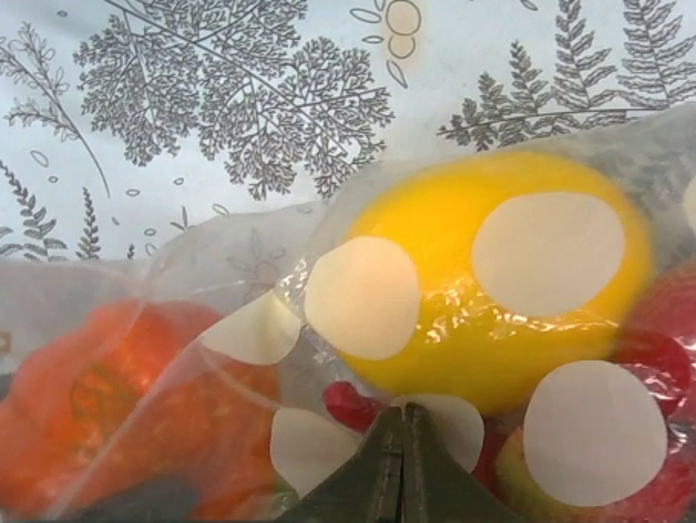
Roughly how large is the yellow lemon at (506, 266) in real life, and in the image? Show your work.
Actual span ≈ 6.9 cm
Edge pixels: (345, 359), (627, 198)
Apparent span = √((627 − 345)² + (359 − 198)²) = 325 px
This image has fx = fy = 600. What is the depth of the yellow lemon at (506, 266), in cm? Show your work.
Distance = focal length × actual span ÷ apparent span = 600 × 6.9 ÷ 325 = 12.7 cm
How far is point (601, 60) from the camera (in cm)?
16.7
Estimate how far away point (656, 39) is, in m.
0.162
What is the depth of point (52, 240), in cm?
24.2
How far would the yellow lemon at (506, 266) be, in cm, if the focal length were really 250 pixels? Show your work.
Distance = focal length × actual span ÷ apparent span = 250 × 6.9 ÷ 325 = 5.3 cm
